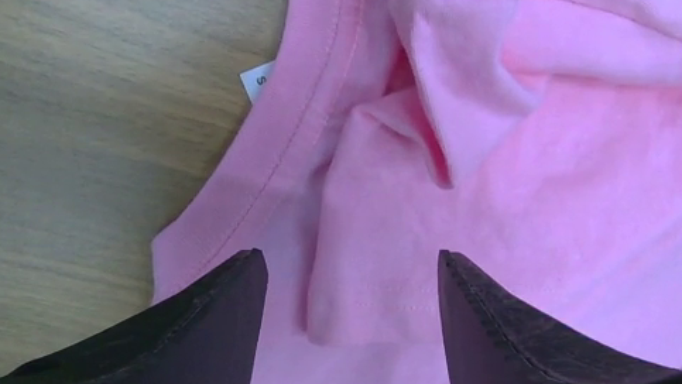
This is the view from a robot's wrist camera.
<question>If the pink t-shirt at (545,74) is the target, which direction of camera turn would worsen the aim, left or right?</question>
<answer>left</answer>
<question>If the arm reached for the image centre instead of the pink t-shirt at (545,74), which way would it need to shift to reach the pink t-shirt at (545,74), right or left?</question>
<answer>right</answer>
